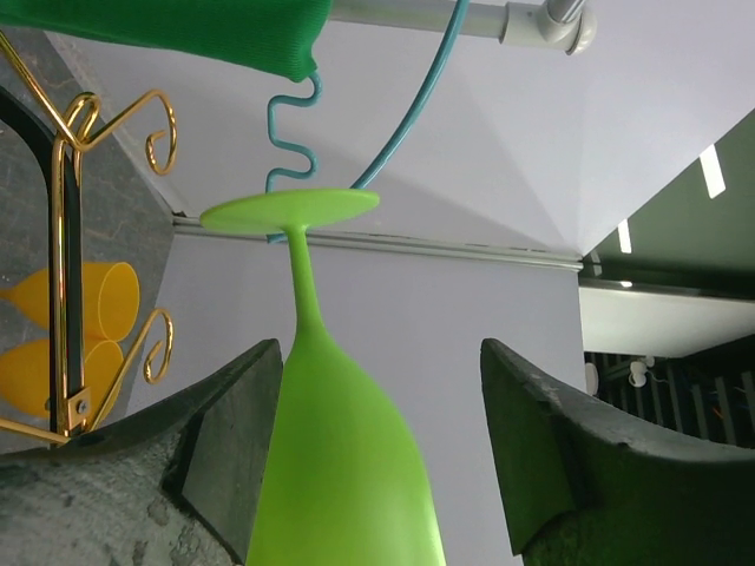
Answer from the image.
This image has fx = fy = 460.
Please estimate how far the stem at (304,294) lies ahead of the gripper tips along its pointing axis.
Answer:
Around 4.1 cm.
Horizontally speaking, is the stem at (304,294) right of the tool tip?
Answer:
No.
